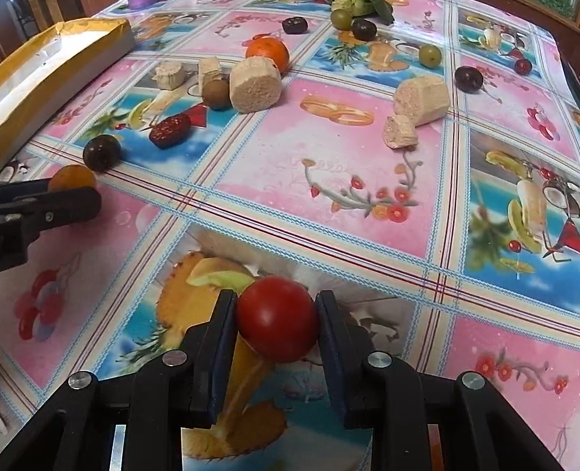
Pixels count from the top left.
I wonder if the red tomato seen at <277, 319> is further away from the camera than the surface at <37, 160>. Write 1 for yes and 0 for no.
0
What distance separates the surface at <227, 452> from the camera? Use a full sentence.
The photo places the surface at <227, 452> at a depth of 10.5cm.
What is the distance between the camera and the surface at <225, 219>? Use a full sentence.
The z-distance from the camera to the surface at <225, 219> is 16.6cm.
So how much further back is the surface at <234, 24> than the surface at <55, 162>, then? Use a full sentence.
Along the optical axis, the surface at <234, 24> lies beyond the surface at <55, 162> by 11.4cm.
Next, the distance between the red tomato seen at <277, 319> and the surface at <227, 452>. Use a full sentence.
Going straight from the red tomato seen at <277, 319> to the surface at <227, 452> covers 6.5cm.
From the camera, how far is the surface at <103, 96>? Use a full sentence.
The surface at <103, 96> is at a depth of 24.2cm.
